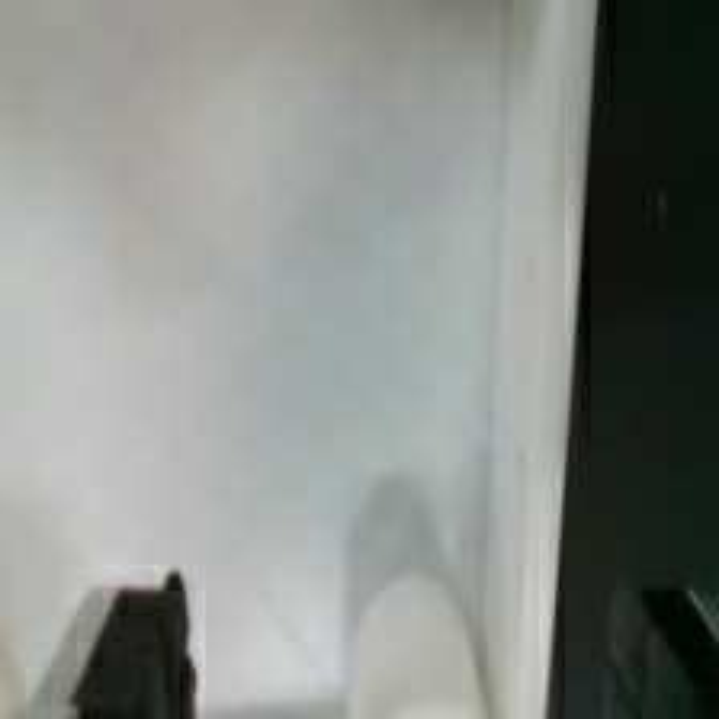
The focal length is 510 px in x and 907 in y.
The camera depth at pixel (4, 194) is 4.9 inches.
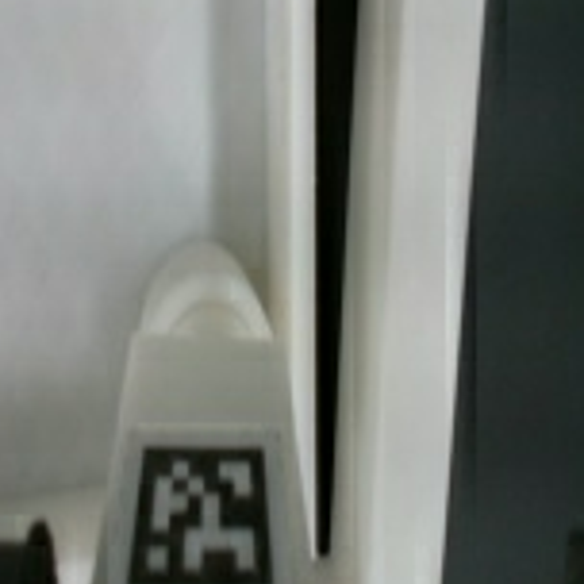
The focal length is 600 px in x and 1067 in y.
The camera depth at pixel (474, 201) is 7.2 inches.
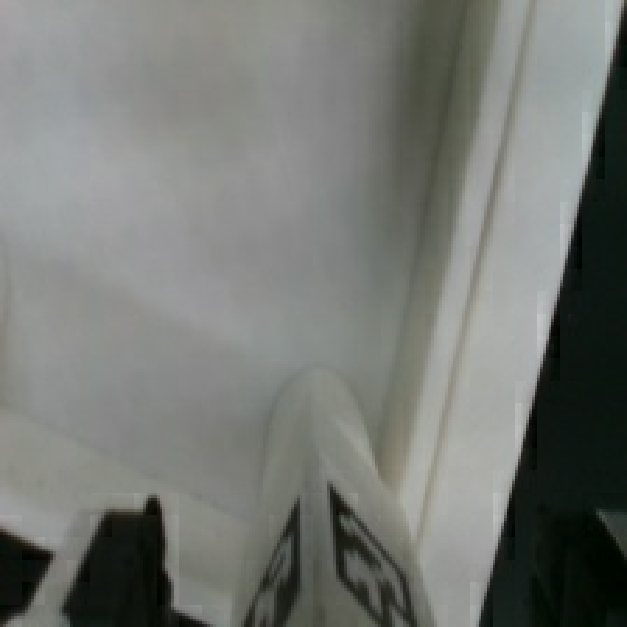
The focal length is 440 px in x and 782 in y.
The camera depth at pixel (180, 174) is 5.1 inches.
